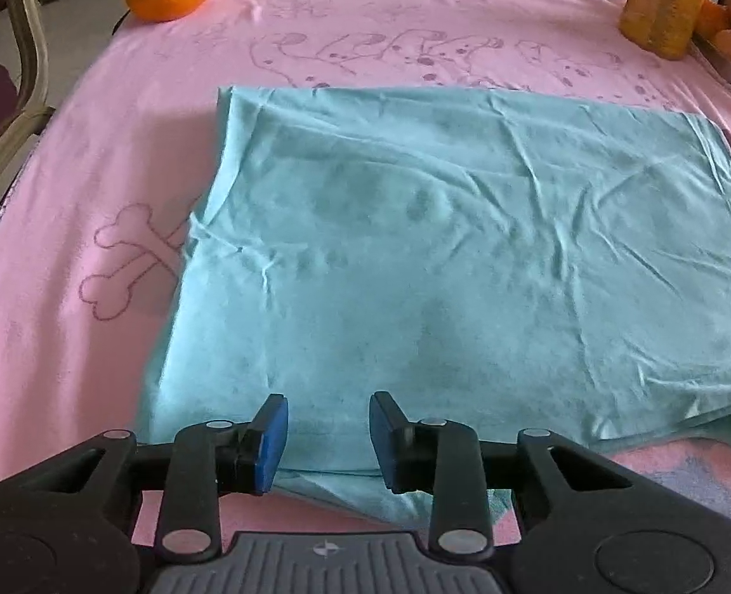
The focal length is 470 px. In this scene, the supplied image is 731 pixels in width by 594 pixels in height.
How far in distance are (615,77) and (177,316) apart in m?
0.395

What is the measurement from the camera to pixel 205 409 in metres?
0.164

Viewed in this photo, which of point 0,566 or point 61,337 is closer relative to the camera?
point 0,566

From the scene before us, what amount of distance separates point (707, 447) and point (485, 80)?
0.279 m

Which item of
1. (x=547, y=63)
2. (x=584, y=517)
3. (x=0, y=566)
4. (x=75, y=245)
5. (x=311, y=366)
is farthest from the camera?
(x=547, y=63)

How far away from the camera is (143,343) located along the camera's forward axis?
0.187 m

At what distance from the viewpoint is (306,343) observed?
7.32 inches

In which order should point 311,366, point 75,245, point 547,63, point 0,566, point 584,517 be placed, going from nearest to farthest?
point 0,566
point 584,517
point 311,366
point 75,245
point 547,63

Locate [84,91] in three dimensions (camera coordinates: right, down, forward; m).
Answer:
(-0.229, -0.171, 0.313)

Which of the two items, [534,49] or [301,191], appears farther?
[534,49]

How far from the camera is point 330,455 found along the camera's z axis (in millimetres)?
160

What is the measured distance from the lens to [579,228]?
0.230m

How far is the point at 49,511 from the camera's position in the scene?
0.186 ft

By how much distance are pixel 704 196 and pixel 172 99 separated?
1.228 feet

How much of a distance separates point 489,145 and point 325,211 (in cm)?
11.1

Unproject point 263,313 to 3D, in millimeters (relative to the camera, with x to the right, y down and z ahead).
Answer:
(-42, 7, 193)

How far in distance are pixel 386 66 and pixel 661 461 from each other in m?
0.305

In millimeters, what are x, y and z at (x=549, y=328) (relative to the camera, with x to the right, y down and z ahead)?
(79, 14, 194)

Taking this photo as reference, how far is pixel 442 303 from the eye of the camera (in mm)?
199

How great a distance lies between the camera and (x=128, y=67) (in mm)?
333

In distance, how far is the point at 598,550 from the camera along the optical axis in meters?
0.056

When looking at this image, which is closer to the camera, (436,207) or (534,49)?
(436,207)

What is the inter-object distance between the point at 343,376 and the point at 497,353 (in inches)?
2.45
